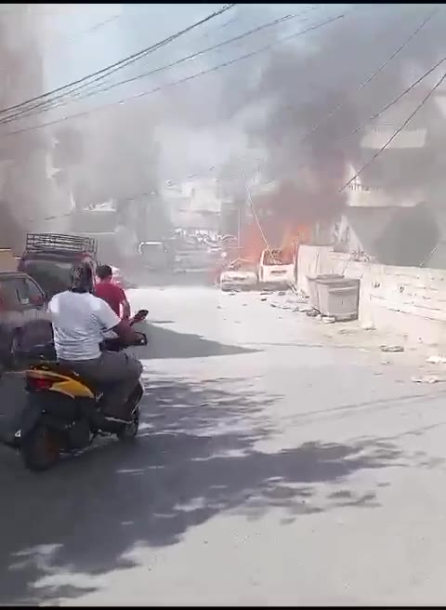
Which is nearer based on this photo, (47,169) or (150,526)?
(150,526)

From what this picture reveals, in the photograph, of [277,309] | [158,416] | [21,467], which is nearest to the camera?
[21,467]

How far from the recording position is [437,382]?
646 centimetres

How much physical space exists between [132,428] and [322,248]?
2.81 m

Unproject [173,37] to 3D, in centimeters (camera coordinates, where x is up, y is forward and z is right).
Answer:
(159, 488, -30)

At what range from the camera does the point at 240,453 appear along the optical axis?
4.58 m

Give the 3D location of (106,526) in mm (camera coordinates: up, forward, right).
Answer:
(-947, 3508, -498)

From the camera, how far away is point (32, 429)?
4.20 metres

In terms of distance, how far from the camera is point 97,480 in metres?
4.11

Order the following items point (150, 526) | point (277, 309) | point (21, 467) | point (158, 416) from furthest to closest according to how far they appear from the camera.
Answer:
point (277, 309)
point (158, 416)
point (21, 467)
point (150, 526)

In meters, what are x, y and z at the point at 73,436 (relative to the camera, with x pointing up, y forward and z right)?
(-0.69, 4.31, -0.78)

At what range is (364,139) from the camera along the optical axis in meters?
6.65

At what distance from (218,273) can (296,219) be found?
0.97 m

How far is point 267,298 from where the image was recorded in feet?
24.2

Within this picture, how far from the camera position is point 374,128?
21.9 ft

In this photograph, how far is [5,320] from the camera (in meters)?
5.62

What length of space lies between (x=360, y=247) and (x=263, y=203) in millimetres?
2031

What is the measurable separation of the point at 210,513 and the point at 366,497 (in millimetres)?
767

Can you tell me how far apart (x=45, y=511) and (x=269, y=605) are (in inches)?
47.7

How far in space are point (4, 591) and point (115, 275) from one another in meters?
2.55

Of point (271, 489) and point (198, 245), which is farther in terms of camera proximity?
point (198, 245)

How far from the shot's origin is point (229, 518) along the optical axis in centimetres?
362

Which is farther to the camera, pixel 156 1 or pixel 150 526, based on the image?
pixel 156 1
